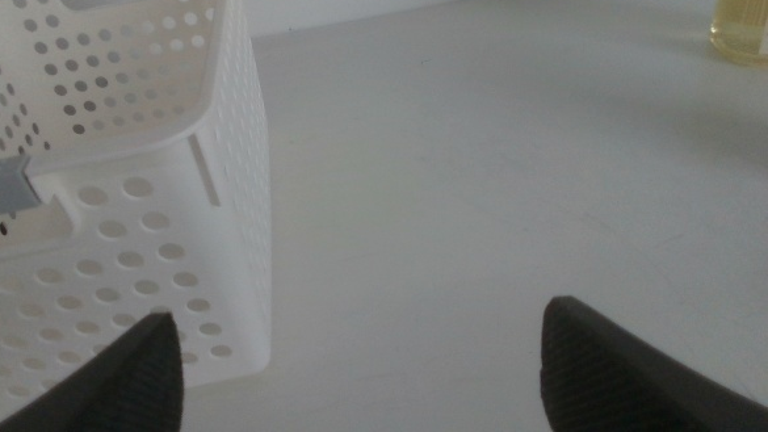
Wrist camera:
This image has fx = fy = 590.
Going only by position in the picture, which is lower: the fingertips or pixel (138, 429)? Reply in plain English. In the picture, pixel (138, 429) appears lower than the fingertips.
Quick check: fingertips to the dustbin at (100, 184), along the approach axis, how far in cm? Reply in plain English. 7.9 centimeters along the approach axis.
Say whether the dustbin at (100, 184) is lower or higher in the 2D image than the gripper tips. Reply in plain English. The dustbin at (100, 184) is higher in the 2D image.
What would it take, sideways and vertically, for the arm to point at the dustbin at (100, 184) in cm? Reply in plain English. Move the gripper 8.3 centimeters left and 0.7 centimeters up.
